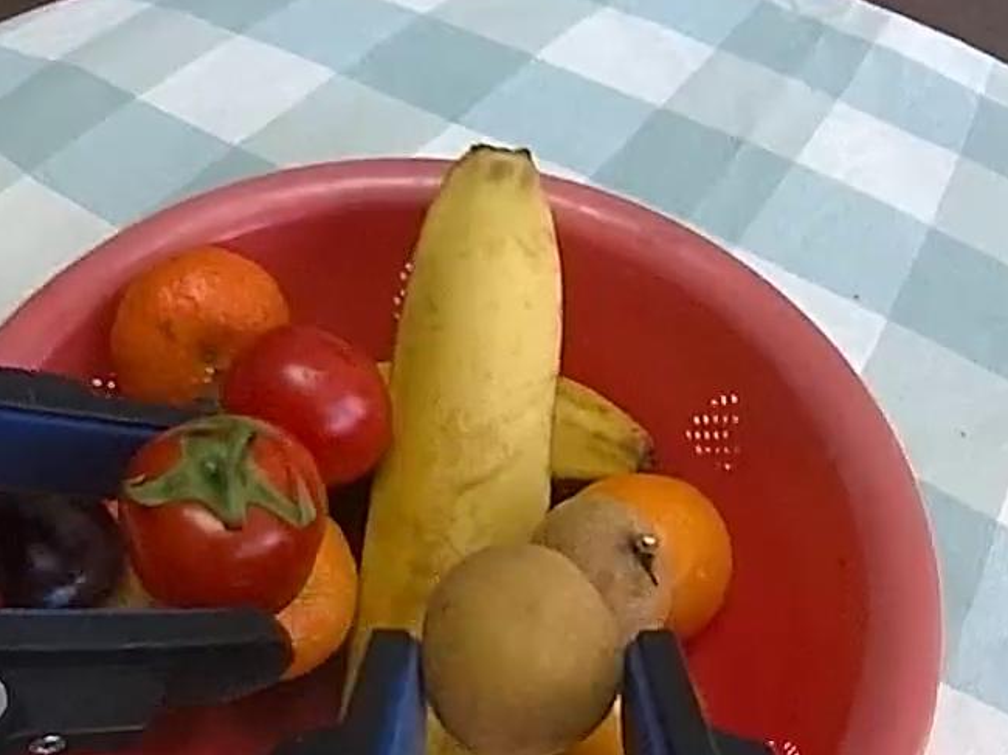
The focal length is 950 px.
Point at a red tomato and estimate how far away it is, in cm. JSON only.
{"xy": [217, 501], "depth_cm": 12.3}
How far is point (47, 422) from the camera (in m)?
0.129
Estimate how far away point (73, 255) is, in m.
0.266
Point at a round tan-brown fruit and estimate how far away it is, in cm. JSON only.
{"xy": [518, 641], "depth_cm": 10.7}
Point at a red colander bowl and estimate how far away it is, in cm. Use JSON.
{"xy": [821, 655], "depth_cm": 15.8}
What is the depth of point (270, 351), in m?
0.168
